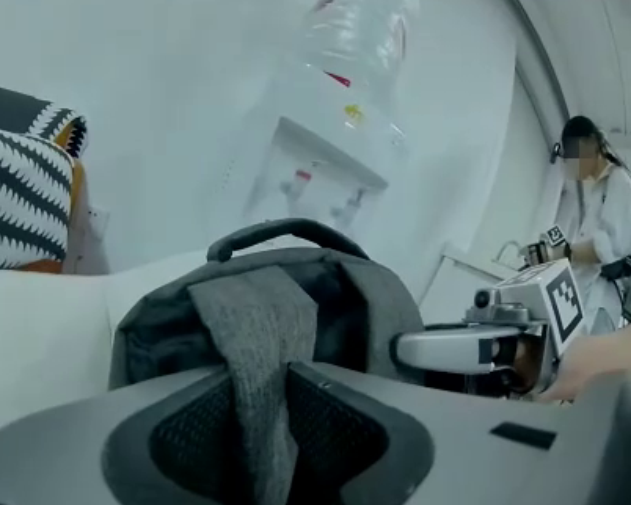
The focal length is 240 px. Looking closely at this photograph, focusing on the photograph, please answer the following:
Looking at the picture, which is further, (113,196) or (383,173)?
(113,196)

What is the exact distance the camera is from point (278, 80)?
31.5cm

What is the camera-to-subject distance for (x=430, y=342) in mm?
190

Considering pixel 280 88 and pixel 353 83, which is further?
pixel 353 83

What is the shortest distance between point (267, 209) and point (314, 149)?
5.06 inches

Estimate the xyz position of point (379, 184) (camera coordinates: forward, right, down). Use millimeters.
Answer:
(452, 125, -130)

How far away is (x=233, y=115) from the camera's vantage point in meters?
0.581

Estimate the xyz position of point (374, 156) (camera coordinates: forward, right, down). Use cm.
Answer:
(42.2, 11.2, -17.6)

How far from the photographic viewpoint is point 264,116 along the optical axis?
324mm

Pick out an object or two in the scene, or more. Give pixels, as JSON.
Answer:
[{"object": "white water dispenser", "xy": [314, 176]}, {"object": "clear bottle", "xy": [361, 19]}]

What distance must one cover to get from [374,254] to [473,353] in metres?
0.772

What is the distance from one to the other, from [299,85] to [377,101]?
0.805ft

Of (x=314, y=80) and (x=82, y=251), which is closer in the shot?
(x=314, y=80)

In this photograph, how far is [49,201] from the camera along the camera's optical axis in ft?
0.863

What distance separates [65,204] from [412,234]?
1.148m

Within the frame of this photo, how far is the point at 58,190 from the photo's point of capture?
289mm

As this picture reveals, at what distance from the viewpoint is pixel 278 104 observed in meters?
0.325

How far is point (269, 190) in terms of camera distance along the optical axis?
0.382 m
